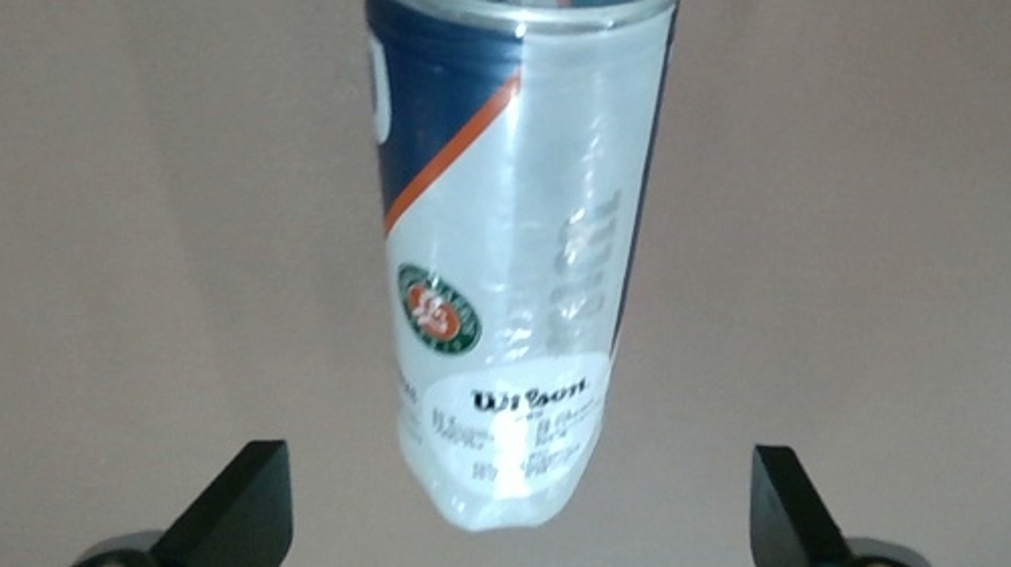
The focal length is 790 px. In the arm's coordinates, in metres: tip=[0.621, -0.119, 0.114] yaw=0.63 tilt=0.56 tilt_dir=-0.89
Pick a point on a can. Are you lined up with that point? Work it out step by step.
Can: pixel (529, 261)
Going straight down, the gripper lands at: (522, 315)
Error right in the image ≈ 0.004 m
Error up in the image ≈ 0.018 m
Image right, in the arm's axes = (cos(yaw), sin(yaw)) = (cos(0.63), sin(0.63)) = (0.808, 0.589)
Image up, in the arm's axes = (-sin(yaw), cos(yaw)) = (-0.589, 0.808)
Move = error right * image right + error up * image up = 0.004 * (0.808, 0.589) + 0.018 * (-0.589, 0.808) = (-0.007, 0.017) m
Target = tip + move = (0.621, -0.119) + (-0.007, 0.017) = (0.614, -0.102) m
Distance to move = sqrt((-0.007)^2 + 0.017^2) = 0.018 m
Lined up (within 0.02 m)? 0.018 < 0.02, so yes
